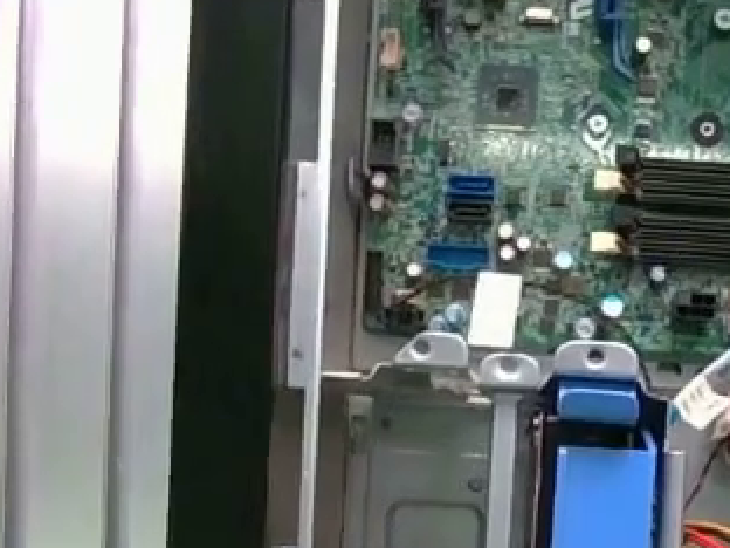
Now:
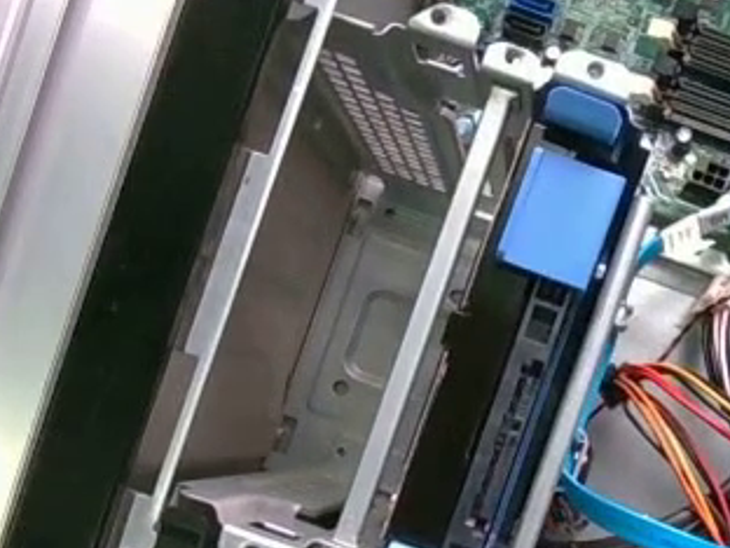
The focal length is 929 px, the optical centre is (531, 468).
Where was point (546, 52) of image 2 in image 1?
[499, 233]
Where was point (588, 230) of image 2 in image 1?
[634, 514]
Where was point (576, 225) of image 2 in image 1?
[621, 517]
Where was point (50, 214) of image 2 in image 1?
[54, 515]
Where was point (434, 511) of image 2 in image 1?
out of view
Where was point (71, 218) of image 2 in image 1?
[76, 514]
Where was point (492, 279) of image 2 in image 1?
out of view
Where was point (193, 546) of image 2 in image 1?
out of view
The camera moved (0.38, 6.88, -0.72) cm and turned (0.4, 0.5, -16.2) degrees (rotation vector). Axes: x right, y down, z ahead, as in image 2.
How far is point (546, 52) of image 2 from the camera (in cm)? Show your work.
In image 1: (499, 233)
Lens distortion: small
Without the rotation = (499, 233) rotated by (-0.4, -0.5, 16.2) degrees = (557, 239)
Shift in y = 239 - 52 = 187 px
Pixels from centre = 239 - 468 = -229 px
Depth = (focal length * move down - pixels from centre * move ahead) / shift = (929 * 6.88 - (-229) * (-0.72)) / 187 = (6391.52 - 164.88) / 187 = 6226.64 / 187 = 33.3 cm
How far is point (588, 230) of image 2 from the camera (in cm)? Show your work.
In image 1: (634, 514)
Lens distortion: small
Without the rotation = (634, 514) rotated by (-0.4, -0.5, 16.2) degrees = (608, 546)
Shift in y = 546 - 230 = 316 px
Pixels from centre = 546 - 468 = 78 px
Depth = (focal length * move down - pixels from centre * move ahead) / shift = (929 * 6.88 - 78 * (-0.72)) / 316 = (6391.52 - (-56.16)) / 316 = 6447.68 / 316 = 20.4 cm
